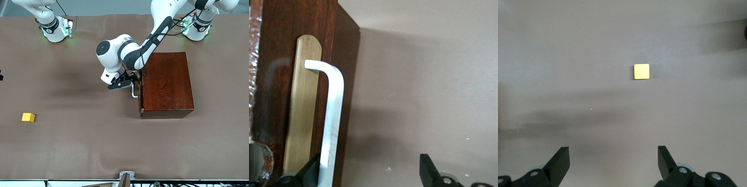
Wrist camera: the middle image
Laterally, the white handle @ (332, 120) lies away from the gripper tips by 2.9 centimetres to the left.
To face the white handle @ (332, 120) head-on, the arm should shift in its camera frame up.
